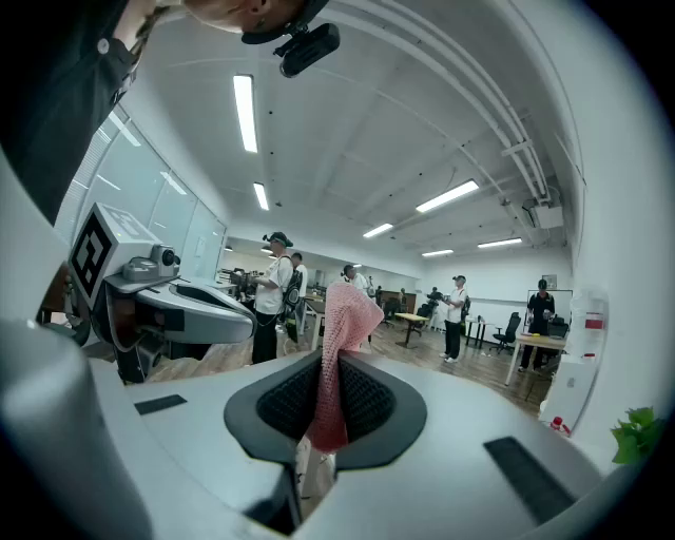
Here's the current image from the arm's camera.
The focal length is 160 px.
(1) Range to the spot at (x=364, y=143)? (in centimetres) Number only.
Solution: 241.8
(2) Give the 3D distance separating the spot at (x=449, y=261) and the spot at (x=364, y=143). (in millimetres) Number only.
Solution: 5086
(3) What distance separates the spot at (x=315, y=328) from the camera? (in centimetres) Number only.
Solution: 222.2
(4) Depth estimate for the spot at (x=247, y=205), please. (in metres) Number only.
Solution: 4.592
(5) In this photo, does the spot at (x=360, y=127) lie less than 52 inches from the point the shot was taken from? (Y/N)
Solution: N.
